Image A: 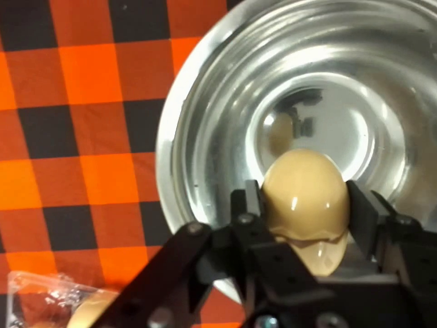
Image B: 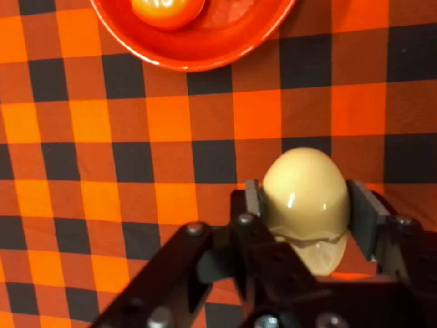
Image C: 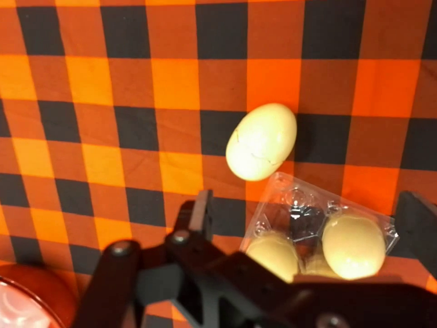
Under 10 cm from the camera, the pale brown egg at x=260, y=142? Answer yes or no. no
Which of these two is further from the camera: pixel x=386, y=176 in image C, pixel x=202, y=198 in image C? pixel x=386, y=176 in image C
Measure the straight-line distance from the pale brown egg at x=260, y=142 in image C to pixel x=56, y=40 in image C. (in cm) 20.7 cm
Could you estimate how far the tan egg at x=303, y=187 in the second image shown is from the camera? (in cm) 15.0 cm
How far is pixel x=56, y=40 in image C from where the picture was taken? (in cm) 30.3 cm
